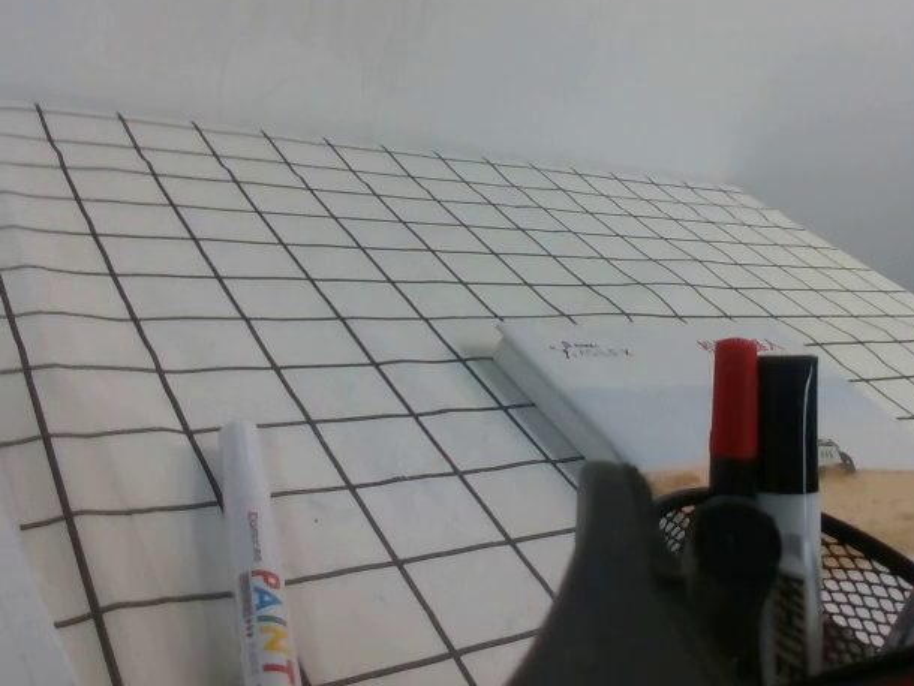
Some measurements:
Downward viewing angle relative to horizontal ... 27 degrees
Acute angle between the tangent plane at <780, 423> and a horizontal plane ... 69 degrees
